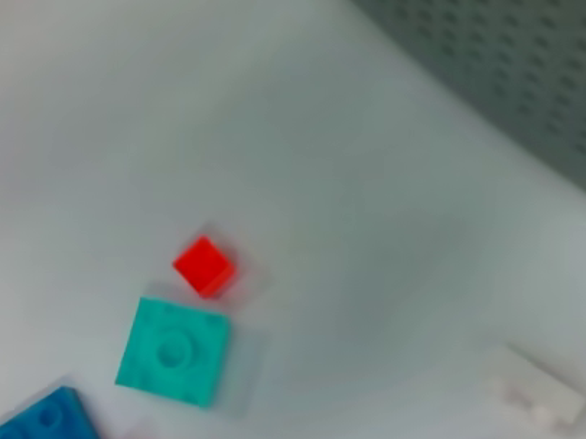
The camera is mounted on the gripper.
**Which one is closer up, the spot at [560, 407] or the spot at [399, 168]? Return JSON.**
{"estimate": "spot at [560, 407]"}

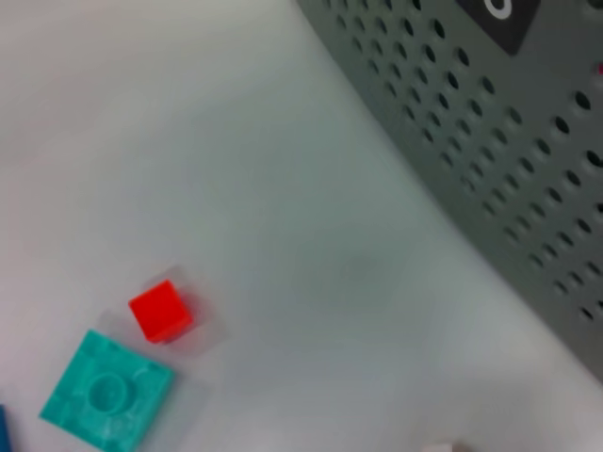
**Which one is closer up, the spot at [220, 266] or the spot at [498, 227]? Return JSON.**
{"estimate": "spot at [498, 227]"}

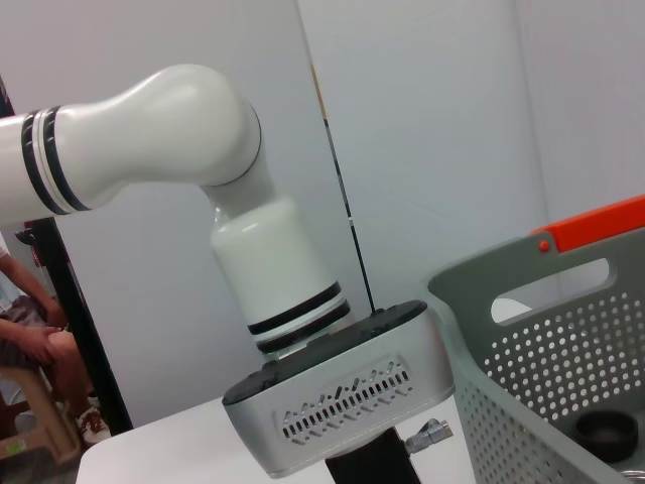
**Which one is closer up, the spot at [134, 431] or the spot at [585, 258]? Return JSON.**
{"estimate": "spot at [585, 258]"}

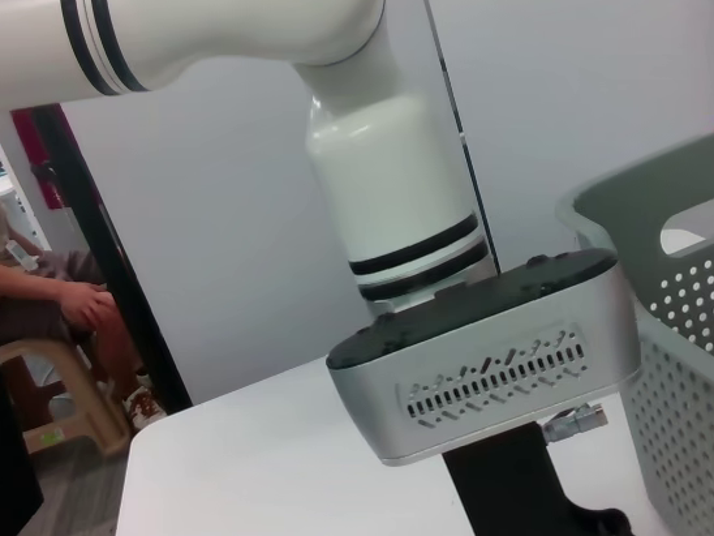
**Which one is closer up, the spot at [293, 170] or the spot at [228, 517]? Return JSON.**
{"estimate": "spot at [228, 517]"}

